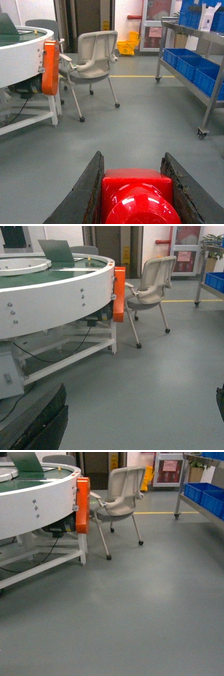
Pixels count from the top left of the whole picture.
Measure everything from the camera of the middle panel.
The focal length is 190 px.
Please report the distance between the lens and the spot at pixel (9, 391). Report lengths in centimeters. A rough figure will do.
approximately 122cm

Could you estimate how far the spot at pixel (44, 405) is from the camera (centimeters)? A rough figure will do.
approximately 8cm

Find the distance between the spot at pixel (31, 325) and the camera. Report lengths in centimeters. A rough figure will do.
approximately 102cm

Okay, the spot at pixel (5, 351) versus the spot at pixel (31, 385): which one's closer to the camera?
the spot at pixel (5, 351)

